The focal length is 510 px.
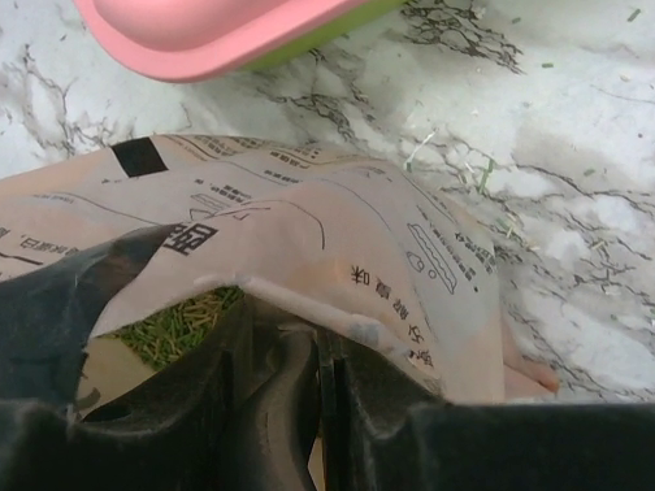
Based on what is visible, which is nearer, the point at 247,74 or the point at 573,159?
the point at 573,159

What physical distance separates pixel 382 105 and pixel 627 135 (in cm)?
11.9

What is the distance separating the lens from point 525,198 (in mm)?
257

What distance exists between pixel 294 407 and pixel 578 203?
0.717 ft

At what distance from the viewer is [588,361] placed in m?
0.250

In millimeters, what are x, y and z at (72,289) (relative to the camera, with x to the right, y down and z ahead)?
(-61, 10, 119)

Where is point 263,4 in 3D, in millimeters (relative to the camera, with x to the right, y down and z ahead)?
(-26, -97, 205)

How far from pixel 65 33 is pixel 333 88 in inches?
8.23

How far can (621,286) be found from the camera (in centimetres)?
24.4

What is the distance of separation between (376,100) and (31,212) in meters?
0.183

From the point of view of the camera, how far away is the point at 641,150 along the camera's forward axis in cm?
23.9

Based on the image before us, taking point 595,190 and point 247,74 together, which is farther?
point 247,74

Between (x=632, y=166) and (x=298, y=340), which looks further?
(x=632, y=166)

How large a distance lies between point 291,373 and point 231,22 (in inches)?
6.64

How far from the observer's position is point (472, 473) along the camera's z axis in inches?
1.25

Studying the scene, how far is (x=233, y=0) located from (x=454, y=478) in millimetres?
208

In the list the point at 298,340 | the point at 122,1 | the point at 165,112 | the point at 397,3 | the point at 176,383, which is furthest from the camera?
the point at 165,112

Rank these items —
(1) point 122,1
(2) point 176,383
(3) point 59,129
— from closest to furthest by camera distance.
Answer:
(2) point 176,383, (1) point 122,1, (3) point 59,129

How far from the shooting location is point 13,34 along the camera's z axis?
0.371m

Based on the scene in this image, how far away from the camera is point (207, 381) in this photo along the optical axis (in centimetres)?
8.6

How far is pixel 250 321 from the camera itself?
0.408 ft

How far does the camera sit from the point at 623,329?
0.800ft

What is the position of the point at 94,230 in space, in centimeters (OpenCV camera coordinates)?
(-7.2, -0.5, 15.4)
